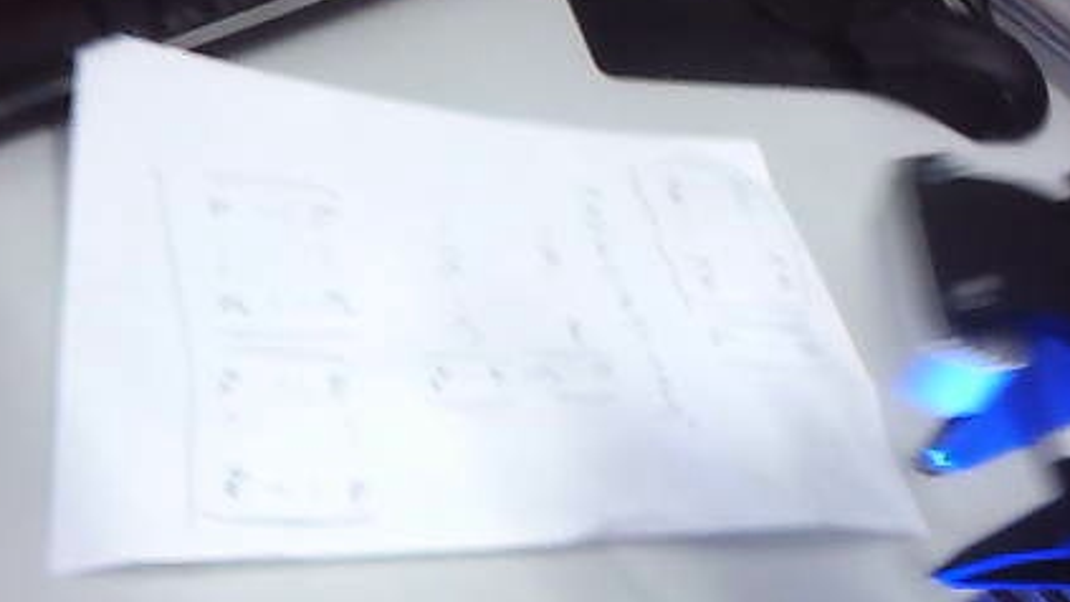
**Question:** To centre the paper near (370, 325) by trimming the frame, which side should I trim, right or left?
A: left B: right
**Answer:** B

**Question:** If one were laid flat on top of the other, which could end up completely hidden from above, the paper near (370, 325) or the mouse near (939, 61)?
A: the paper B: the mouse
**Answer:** B

